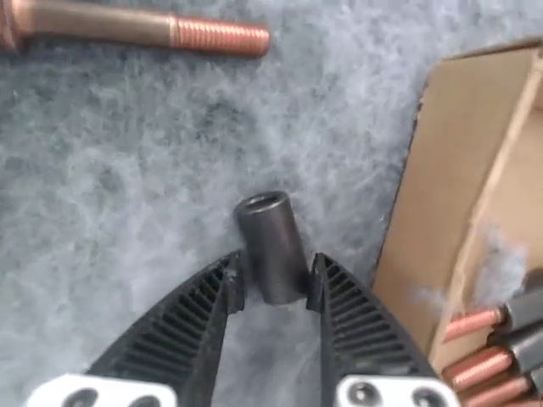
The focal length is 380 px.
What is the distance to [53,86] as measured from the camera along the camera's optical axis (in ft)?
0.333

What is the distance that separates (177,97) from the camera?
11.2 cm

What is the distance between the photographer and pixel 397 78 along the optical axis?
135 mm

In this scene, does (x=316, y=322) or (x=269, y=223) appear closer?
(x=269, y=223)

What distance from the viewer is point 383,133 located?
0.137 m

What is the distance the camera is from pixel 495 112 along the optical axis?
104 mm

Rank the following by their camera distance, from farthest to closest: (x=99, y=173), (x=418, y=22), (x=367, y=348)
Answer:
(x=418, y=22) → (x=99, y=173) → (x=367, y=348)

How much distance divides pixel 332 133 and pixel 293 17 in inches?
1.50

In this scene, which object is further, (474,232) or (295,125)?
(295,125)

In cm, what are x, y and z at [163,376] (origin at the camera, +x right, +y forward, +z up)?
(-2.4, 7.8, -3.5)

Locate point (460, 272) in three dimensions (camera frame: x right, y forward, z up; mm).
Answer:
(49, 105, -19)

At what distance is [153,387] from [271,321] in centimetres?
6.5

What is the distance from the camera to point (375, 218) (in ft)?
0.463

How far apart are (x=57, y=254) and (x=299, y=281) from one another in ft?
0.231

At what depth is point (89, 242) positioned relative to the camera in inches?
4.36

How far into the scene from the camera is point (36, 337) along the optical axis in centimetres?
11.1

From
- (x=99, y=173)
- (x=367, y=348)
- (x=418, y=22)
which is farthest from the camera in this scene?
(x=418, y=22)

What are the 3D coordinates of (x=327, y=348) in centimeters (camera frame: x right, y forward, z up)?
(1.1, 8.8, -3.3)

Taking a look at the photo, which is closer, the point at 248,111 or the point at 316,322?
the point at 248,111

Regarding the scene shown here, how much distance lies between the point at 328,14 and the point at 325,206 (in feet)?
0.205

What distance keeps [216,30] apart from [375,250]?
0.092 m

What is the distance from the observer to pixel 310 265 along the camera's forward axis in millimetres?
135

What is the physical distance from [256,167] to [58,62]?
2.40 inches
